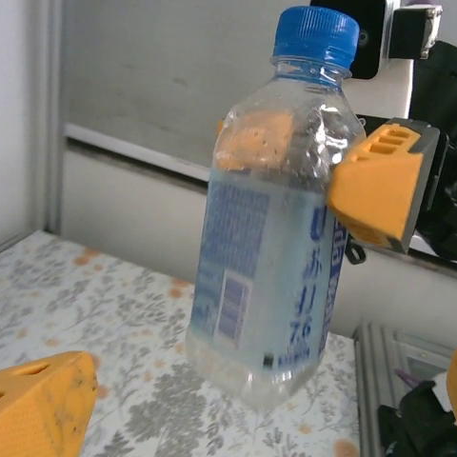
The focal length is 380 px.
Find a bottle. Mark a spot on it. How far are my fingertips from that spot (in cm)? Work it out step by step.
Where the fingertips would meet: pixel (271, 368), depth: about 9.3 cm
Bottle: pixel (268, 258), depth: about 14.1 cm
Ahead = object depth - fingertip depth = 14.1 - 9.3 = 4.8 cm
Right of the fingertips: about 0.0 cm
Down from the fingertips: about -2.4 cm
Straight-line distance = sqrt(ahead^2 + right^2 + down^2) = sqrt(4.8^2 + 0.0^2 + (-2.4)^2) = 5.4 cm
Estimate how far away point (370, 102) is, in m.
0.21
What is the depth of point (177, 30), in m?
0.68
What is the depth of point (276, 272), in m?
0.14
